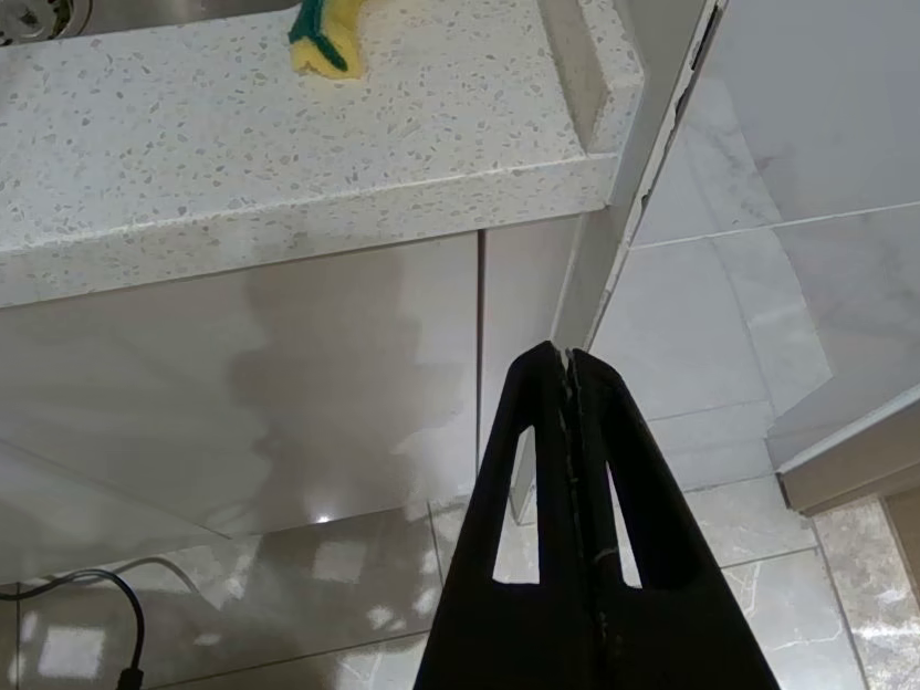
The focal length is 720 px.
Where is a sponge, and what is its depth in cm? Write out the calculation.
Location: (323, 40)
Edge pixels: (289, 38), (357, 39)
Apparent span = sqrt((357 - 289)**2 + (39 - 38)**2) = 68 px
Physical span ~ 2.8 cm
Distance = focal length * physical span / apparent span = 720 * 2.8 / 68 = 29.6 cm
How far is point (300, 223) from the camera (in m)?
0.301
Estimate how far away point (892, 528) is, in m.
1.107
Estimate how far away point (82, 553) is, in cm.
88.4
